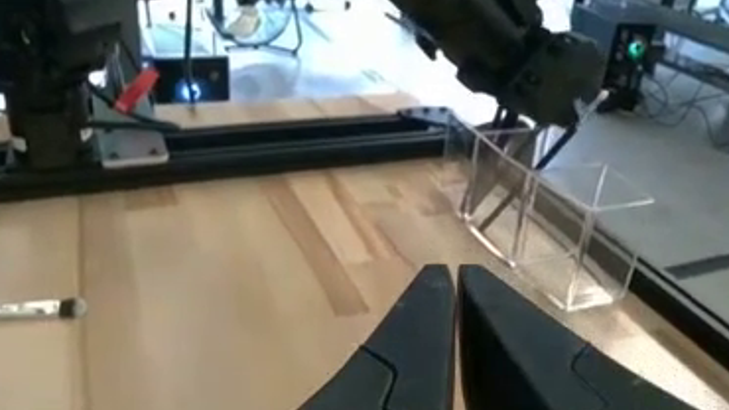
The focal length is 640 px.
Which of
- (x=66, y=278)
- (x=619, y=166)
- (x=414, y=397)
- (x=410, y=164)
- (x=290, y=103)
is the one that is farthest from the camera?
(x=619, y=166)

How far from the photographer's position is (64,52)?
0.45 metres

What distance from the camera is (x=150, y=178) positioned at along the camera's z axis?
0.53 meters

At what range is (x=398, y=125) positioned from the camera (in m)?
0.65

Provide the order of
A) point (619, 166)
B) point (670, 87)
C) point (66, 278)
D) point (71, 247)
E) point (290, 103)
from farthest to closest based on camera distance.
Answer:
1. point (670, 87)
2. point (619, 166)
3. point (290, 103)
4. point (71, 247)
5. point (66, 278)

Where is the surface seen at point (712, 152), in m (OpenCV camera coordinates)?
(1.648, -0.247, 2.923)

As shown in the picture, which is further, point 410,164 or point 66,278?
point 410,164

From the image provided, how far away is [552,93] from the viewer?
37.3 centimetres

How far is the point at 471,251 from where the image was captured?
477 mm

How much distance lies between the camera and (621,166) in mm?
2711

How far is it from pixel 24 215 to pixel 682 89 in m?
3.62

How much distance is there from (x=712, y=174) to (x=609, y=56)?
821 mm

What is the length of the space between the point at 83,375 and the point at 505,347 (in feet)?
1.06

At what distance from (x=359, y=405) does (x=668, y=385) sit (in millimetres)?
357

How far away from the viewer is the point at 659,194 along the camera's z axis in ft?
8.19

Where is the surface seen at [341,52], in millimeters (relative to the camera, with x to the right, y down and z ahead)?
(-123, -863, 3618)

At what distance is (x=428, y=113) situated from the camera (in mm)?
665

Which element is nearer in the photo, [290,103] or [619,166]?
[290,103]

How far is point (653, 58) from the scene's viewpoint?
10.732 feet

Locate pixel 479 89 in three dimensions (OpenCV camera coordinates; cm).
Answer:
(7.7, -7.6, 41.9)

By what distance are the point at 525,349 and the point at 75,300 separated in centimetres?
36.9

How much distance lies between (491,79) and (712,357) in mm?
221

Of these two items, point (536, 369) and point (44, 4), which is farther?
point (44, 4)
